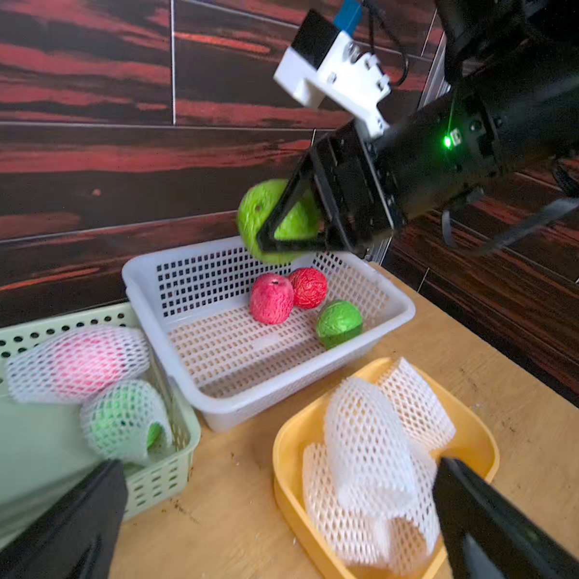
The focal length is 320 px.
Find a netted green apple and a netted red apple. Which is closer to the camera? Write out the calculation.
Netted green apple: at (120, 421), depth: about 30.2 cm
Netted red apple: at (79, 363), depth: about 33.3 cm
Depths: 30.2 < 33.3
Answer: netted green apple
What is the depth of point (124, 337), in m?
0.362
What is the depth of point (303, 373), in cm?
33.9
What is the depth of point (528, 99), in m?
0.148
